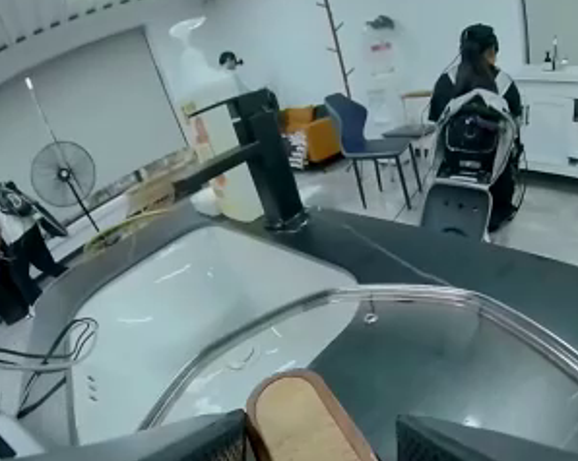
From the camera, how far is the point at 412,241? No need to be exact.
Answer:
Looks like 1 foot.
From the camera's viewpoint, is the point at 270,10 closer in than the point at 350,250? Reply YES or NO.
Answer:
NO
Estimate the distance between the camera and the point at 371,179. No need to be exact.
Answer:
It's roughly 8 feet from the lens.
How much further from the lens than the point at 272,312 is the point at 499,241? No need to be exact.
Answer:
Approximately 4 feet.
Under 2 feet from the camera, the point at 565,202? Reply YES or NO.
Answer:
NO
